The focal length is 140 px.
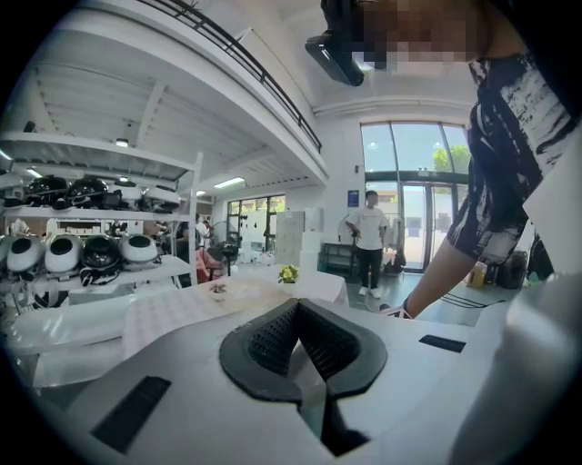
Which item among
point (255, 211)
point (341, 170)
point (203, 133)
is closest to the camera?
point (203, 133)

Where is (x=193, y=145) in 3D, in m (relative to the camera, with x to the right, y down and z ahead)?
(-2.004, -1.666, 2.096)

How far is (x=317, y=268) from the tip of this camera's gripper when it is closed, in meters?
3.574

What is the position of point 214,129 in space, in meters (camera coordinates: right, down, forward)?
(-1.348, -1.682, 1.798)

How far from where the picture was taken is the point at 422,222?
294.2 cm

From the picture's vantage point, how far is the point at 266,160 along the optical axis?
303.0cm

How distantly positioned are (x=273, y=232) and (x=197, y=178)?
13.664 feet

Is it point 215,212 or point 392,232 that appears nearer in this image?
point 392,232

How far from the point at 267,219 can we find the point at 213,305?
189.76 inches

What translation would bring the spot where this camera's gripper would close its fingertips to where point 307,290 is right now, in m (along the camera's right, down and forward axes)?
(0.067, 0.306, 0.675)

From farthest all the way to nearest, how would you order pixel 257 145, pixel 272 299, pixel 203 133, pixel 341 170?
1. pixel 341 170
2. pixel 257 145
3. pixel 203 133
4. pixel 272 299

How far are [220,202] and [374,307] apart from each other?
22.687 ft

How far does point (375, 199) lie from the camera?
2.206 m

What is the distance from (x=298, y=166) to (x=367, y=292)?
2.868m

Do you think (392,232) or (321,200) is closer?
(392,232)

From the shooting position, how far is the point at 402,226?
111.55 inches

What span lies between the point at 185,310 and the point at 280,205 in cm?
469.6

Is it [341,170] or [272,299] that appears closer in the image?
[272,299]

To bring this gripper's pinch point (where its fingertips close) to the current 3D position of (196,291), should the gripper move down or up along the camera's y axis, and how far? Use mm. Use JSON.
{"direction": "down", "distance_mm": 284}

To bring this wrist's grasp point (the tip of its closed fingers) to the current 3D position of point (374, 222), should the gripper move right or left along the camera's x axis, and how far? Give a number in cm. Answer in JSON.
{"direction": "right", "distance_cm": 136.8}

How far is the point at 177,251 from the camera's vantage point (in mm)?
1726

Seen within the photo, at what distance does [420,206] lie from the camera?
2.956 meters

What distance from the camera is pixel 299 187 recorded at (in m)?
4.303

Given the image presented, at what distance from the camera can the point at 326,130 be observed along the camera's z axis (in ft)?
12.709

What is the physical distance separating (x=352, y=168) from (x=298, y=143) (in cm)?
200.7

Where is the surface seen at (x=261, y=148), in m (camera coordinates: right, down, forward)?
(-0.685, -1.661, 2.516)

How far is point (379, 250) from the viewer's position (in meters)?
2.210
